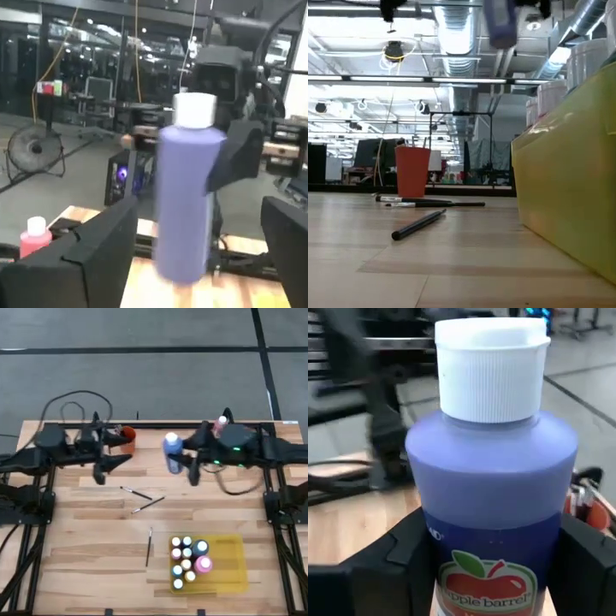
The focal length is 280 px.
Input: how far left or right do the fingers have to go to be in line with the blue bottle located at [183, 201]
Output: 0.8 cm left.
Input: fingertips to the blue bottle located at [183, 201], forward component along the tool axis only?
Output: 8.7 cm.
